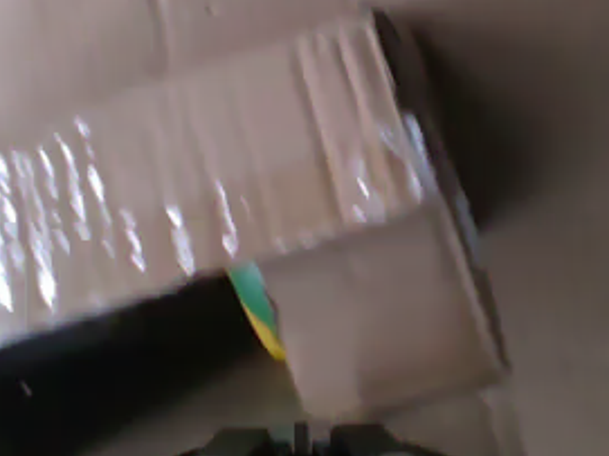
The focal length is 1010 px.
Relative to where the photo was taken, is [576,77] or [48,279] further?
[576,77]

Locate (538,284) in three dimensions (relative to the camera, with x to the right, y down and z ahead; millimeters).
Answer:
(89, 21, 387)

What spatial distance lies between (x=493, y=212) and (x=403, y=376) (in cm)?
14.3

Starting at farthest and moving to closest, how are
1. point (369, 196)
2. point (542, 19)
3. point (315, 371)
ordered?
point (542, 19) → point (315, 371) → point (369, 196)

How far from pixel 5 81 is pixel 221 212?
0.638 ft

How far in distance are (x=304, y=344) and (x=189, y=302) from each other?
0.468ft

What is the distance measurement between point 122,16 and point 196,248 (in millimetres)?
176

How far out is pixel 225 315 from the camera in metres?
0.394

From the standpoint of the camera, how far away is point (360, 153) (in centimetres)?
23.7

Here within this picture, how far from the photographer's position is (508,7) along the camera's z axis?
36.8 cm

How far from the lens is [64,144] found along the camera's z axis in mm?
258

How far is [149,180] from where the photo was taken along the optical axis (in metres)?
0.250

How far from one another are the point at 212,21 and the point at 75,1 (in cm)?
5.5

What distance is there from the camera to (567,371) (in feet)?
1.288

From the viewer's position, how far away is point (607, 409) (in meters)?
0.393

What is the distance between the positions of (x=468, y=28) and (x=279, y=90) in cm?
15.0

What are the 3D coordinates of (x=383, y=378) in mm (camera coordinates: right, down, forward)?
(20, 38, 257)

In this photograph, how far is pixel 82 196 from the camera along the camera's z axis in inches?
10.02

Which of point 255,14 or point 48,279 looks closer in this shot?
point 48,279

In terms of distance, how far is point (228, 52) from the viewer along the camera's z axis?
38.7 cm

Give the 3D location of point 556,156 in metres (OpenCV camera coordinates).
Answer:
(0.094, -0.027, 0.376)

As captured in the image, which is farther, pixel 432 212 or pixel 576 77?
pixel 576 77

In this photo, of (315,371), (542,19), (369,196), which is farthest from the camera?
(542,19)
